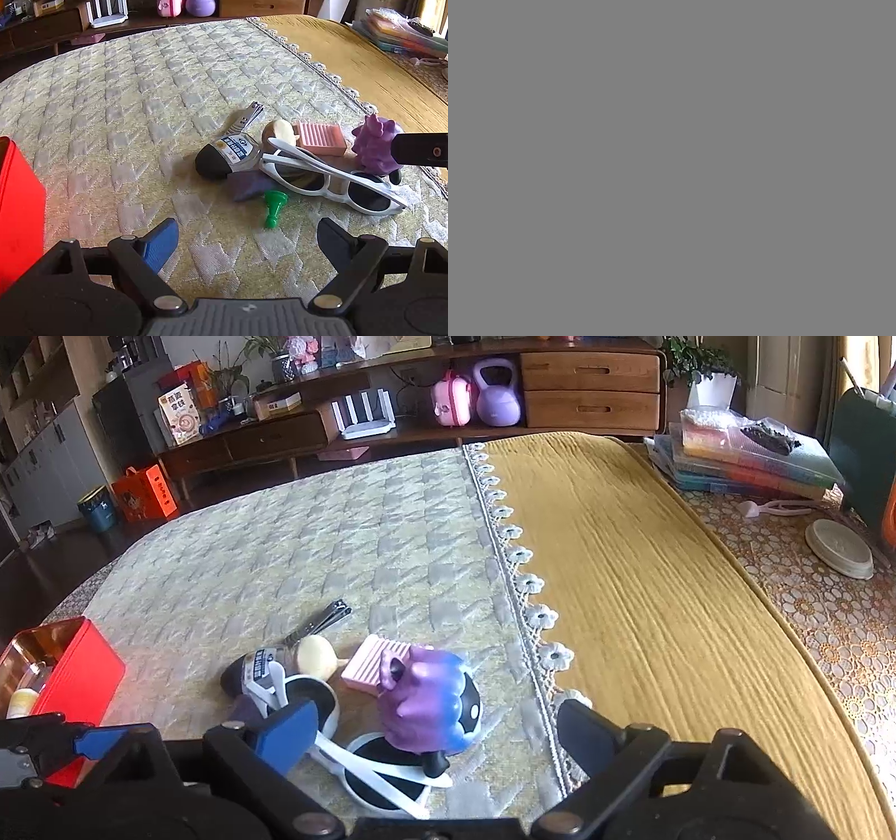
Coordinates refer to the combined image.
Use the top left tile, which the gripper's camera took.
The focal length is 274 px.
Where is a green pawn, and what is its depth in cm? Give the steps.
Location: (274, 206)
Edge pixels: (276, 190), (276, 226)
Size in pixels = 226 - 190 = 36 px
Actual size ≈ 2.6 cm
Depth = focal length * actual size / size in pixels = 274 * 2.6 / 36 = 19.8 cm
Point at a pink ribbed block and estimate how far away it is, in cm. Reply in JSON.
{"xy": [321, 138], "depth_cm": 24.7}
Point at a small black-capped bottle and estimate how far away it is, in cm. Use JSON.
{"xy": [226, 157], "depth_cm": 21.2}
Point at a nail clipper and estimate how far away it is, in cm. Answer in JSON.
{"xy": [248, 118], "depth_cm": 26.1}
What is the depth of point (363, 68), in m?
0.379
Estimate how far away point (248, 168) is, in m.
0.207
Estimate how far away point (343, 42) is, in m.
0.449
